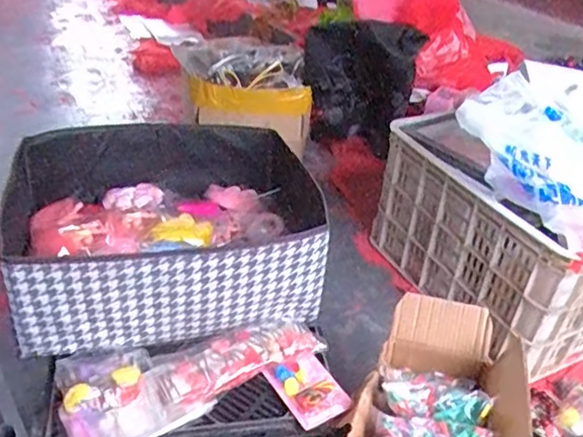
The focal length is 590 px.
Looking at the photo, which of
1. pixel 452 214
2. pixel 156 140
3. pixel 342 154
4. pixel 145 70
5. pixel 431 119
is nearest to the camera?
pixel 156 140

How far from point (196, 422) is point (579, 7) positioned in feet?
7.502

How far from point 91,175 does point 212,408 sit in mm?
420

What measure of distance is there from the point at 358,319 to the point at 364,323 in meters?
0.014

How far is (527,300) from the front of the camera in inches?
38.90

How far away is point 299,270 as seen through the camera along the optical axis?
31.36 inches

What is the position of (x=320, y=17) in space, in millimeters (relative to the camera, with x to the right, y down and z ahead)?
(102, -708, 2092)

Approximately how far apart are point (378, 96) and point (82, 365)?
1.064 meters

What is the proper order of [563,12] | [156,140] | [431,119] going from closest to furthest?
[156,140] < [431,119] < [563,12]

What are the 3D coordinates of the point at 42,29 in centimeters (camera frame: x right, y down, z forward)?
(-95.1, -72.1, 228.8)

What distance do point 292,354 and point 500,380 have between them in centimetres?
27.5

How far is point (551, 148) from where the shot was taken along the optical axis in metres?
1.007

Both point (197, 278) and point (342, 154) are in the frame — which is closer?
point (197, 278)

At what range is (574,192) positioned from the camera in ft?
3.249

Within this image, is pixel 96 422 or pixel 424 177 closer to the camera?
pixel 96 422

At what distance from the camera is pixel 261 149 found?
0.996 m

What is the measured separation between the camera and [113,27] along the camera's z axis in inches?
90.72

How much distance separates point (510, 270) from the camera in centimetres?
103.0

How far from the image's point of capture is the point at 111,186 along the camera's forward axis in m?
0.967

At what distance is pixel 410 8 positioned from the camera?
1581mm

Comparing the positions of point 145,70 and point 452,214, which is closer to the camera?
point 452,214

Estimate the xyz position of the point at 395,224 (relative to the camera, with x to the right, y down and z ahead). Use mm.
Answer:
(230, 14, 1306)

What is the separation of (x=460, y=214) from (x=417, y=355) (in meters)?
0.340
